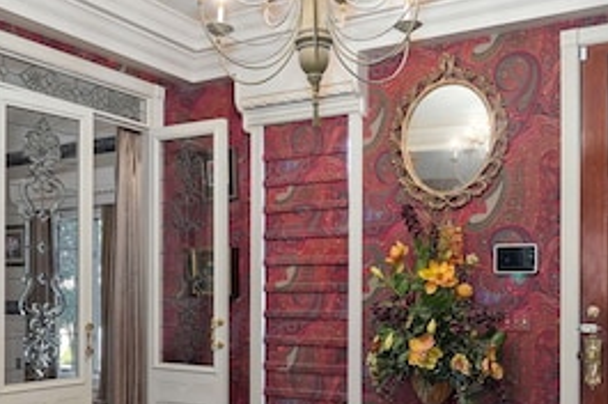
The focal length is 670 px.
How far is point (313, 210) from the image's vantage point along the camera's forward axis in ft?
14.3

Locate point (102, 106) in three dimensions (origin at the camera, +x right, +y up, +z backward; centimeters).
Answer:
(-125, 57, -427)

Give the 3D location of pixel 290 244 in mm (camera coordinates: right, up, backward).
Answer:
(-92, -294, -4431)

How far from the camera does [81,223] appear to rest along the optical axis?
3.90 meters

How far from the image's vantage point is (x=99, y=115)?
426 centimetres

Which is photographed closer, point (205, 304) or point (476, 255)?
point (476, 255)

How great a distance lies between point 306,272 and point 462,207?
110 cm

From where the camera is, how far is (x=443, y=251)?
3686mm

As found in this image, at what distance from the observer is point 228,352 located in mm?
4304

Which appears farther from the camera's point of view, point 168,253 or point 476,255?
point 168,253

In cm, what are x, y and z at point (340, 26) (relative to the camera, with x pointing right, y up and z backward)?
(21, 100, -409)

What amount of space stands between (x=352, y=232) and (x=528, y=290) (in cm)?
111

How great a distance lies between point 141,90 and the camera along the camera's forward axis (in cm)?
450

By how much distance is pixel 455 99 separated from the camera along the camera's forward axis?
395cm

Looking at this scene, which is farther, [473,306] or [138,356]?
[138,356]

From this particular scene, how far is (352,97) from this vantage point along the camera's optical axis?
13.9ft

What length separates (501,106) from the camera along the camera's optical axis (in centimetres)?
383

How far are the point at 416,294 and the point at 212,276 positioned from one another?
143 centimetres

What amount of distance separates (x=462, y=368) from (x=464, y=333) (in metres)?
0.23

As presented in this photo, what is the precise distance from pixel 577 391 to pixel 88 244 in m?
2.81

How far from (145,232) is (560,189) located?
2.67 metres
